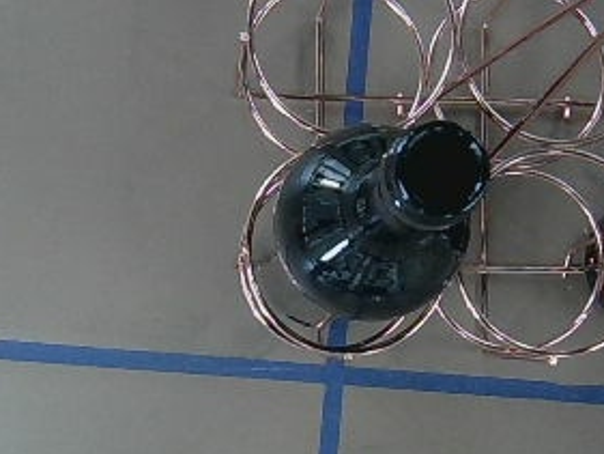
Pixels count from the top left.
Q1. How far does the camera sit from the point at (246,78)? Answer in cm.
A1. From the lens, the point at (246,78) is about 52.6 cm away.

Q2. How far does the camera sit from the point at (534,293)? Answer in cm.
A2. From the lens, the point at (534,293) is about 52.6 cm away.

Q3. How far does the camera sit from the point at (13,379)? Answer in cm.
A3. From the lens, the point at (13,379) is about 49.8 cm away.

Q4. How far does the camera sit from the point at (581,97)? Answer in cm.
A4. From the lens, the point at (581,97) is about 54.1 cm away.

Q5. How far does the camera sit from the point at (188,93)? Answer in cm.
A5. From the lens, the point at (188,93) is about 52.3 cm away.

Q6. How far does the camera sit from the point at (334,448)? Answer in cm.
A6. From the lens, the point at (334,448) is about 50.9 cm away.

